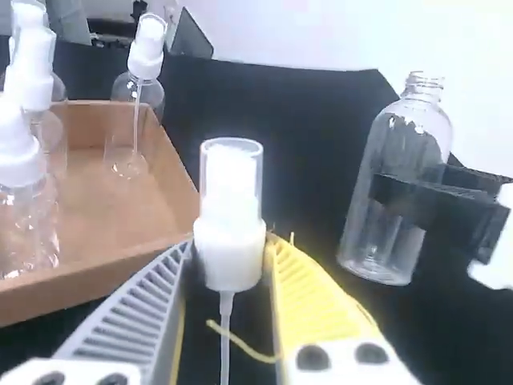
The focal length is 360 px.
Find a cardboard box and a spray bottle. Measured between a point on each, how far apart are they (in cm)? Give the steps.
Cardboard box: pixel (116, 224), depth ≈ 31.2 cm
Spray bottle: pixel (228, 226), depth ≈ 11.5 cm
Offset across the image ≈ 10.8 cm
Depth offset = 31.2 − 11.5 = 19.7 cm
Total distance = √(offset across the image² + depth offset²) = √(10.8² + 19.7²) = 22.5 cm
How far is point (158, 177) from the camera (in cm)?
35.5
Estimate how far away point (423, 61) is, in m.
0.71
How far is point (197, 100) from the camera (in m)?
0.47
